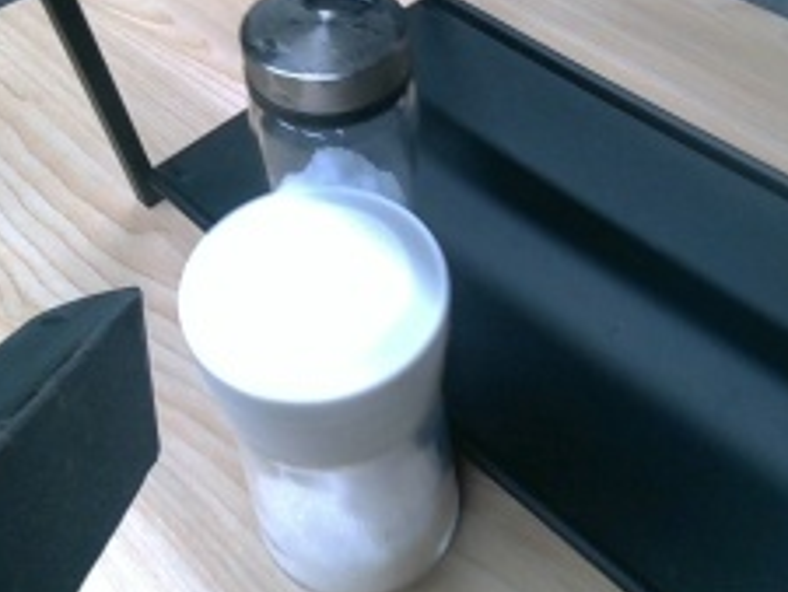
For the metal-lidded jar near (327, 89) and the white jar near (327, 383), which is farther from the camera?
metal-lidded jar
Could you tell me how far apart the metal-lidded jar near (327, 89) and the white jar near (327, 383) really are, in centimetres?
11.8
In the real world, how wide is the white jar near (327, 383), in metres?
0.047
